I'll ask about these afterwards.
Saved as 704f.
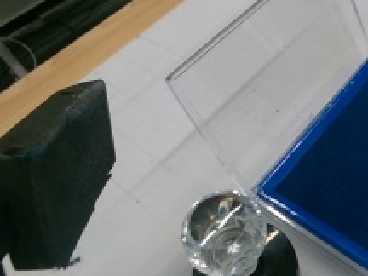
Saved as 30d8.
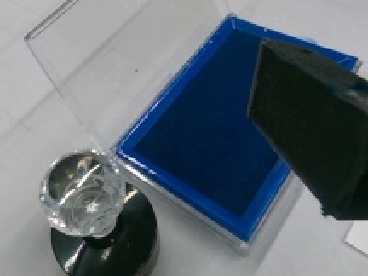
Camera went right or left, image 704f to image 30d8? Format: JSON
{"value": "right"}

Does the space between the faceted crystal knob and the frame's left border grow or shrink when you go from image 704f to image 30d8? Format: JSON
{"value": "shrink"}

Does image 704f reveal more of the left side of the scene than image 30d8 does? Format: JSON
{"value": "yes"}

